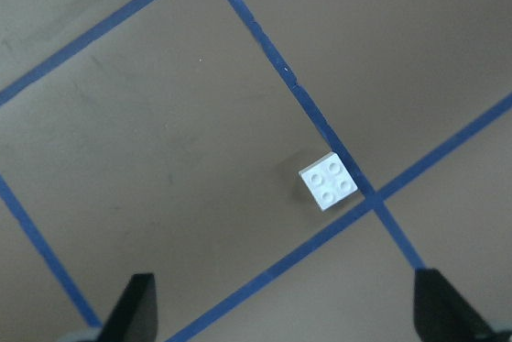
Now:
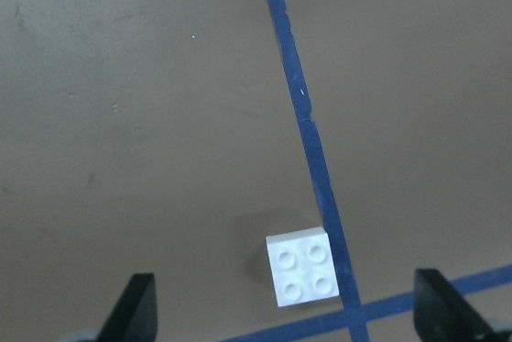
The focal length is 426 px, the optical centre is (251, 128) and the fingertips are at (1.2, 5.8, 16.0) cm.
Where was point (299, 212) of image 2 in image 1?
[313, 147]
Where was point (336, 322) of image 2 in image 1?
[364, 208]
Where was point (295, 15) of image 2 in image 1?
[261, 19]
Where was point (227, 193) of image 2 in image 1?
[262, 154]
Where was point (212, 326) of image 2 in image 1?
[285, 242]
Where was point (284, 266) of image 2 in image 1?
[316, 183]
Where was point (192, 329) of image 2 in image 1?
[273, 249]
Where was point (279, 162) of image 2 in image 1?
[288, 120]
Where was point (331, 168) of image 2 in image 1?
[323, 111]
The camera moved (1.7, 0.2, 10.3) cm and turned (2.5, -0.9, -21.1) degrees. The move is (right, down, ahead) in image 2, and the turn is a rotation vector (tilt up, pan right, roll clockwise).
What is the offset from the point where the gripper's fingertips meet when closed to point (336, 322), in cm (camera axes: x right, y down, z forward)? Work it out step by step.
Match in image 1: (364, 208)
Lens distortion: small
With the camera's turn undone = (364, 208) rotated by (-2.5, 0.9, 21.1) degrees = (332, 265)
Shift in y = 265 - 322 = -57 px
Pixels from centre = 265 - 128 = 137 px
Depth = (focal length * move down - pixels from centre * move ahead) / shift = (426 * 0.2 - 137 * 10.3) / (-57) = (85.2 - 1411.1) / (-57) = -1325.9 / (-57) = 23.3 cm
Right of the camera = (x - centre x) * depth / focal length = (336 - 251) * 23.3 / 426 = 4.6 cm
Down from the camera = (y - centre y) * depth / focal length = (322 - 128) * 23.3 / 426 = 10.6 cm
Offset = (right, down, depth) - fingertips = (4.6, 10.6, 23.3) - (1.2, 5.8, 16.0) = (3.4, 4.8, 7.3) cm
Between the fingers? no
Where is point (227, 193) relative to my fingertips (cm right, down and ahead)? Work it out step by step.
Match in image 1: (262, 154)
Lens distortion: small
With the camera's turn undone = (262, 154) rotated by (-2.5, 0.9, 21.1) degrees = (255, 176)
Shift in x = 255 - 227 = 28 px
Pixels from centre = 255 - 251 = 4 px
Depth = (focal length * move right - pixels from centre * move ahead) / shift = (426 * 1.7 - 4 * 10.3) / 28 = (724.2 - 41.2) / 28 = 683 / 28 = 24.4 cm
Right of the camera = (x - centre x) * depth / focal length = (227 - 251) * 24.4 / 426 = -1.4 cm
Down from the camera = (y - centre y) * depth / focal length = (193 - 128) * 24.4 / 426 = 3.7 cm
Offset = (right, down, depth) - fingertips = (-1.4, 3.7, 24.4) - (1.2, 5.8, 16.0) = (-2.6, -2.1, 8.4) cm
Between the fingers? no
